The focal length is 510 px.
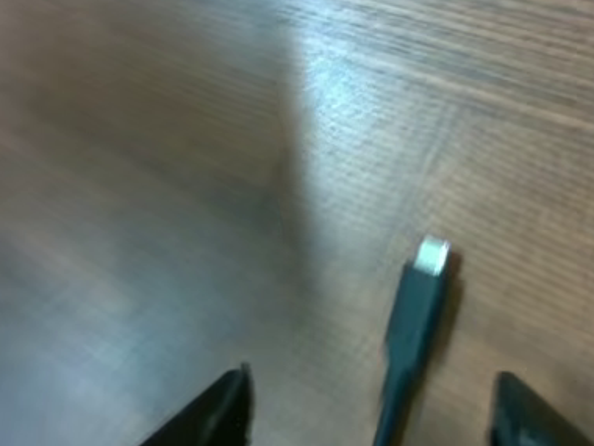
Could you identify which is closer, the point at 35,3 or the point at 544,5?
the point at 544,5

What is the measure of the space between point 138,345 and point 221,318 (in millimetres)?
30

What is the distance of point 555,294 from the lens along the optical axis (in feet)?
0.359

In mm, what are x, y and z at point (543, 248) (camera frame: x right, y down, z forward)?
(57, 6, 111)

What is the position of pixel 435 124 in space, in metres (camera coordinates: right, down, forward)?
(0.034, -0.025, 0.122)

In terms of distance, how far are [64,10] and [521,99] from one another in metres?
0.148

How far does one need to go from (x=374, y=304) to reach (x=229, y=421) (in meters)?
0.056

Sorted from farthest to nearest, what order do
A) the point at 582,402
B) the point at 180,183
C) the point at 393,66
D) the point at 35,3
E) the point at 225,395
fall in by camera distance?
the point at 35,3
the point at 180,183
the point at 393,66
the point at 582,402
the point at 225,395

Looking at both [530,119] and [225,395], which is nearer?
[225,395]

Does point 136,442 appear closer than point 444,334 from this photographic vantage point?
No

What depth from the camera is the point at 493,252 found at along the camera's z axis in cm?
11.6

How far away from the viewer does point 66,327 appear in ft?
0.569

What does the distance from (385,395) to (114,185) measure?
103mm

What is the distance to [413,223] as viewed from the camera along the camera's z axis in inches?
4.90

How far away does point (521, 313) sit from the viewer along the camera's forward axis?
0.370 ft

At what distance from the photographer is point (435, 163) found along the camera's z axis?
12.2 cm

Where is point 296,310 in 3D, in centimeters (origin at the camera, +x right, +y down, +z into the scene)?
(0.0, 2.3, 13.8)

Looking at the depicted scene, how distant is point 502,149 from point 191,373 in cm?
10.6

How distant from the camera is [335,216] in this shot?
134mm

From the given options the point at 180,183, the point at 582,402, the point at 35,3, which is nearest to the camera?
the point at 582,402

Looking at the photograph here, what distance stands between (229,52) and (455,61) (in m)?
0.065

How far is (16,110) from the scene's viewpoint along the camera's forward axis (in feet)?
0.606

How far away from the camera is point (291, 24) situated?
140mm
